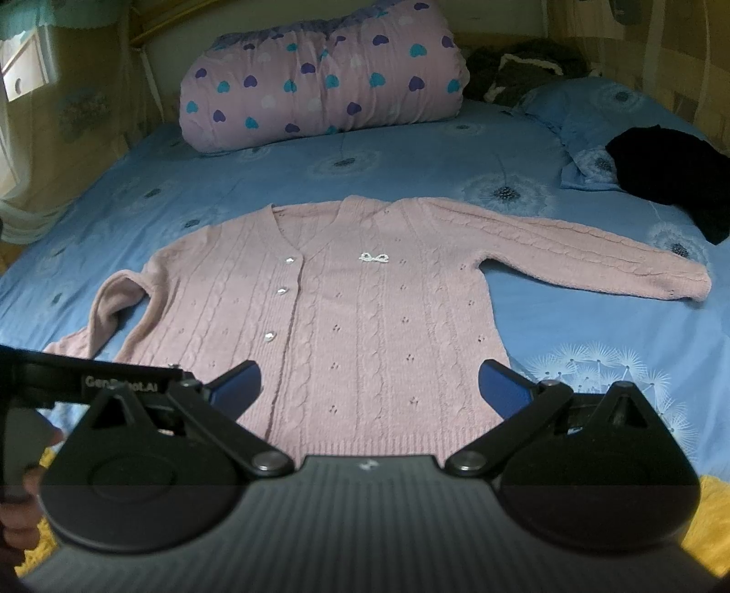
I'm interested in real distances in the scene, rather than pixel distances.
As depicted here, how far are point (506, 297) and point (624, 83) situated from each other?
0.94 meters

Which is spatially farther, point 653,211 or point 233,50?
point 233,50

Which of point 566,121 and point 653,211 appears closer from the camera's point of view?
point 653,211

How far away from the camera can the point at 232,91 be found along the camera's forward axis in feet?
2.50

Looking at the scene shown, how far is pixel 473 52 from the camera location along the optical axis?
3.541 ft

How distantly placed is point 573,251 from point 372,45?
74.1 cm

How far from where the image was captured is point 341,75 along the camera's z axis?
29.67 inches

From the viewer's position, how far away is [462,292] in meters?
0.35

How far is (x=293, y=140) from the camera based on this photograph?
2.864ft

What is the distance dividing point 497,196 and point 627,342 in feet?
1.07

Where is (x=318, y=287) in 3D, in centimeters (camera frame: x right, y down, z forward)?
(-6.4, -0.5, 40.3)

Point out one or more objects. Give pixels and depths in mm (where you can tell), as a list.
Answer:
- blue pillow (584,114): 644 mm
- heart-print quilt roll (324,78): 759 mm
- black garment (671,169)

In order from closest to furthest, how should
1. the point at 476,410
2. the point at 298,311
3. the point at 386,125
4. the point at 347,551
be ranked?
the point at 347,551 < the point at 476,410 < the point at 298,311 < the point at 386,125

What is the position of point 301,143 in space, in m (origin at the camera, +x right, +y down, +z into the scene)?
(-0.191, -0.400, 0.846)

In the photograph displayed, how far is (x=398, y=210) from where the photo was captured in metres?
0.49

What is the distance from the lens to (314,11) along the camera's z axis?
978 mm

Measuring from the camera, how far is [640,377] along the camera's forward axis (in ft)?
0.76

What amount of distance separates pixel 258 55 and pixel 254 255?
669 millimetres
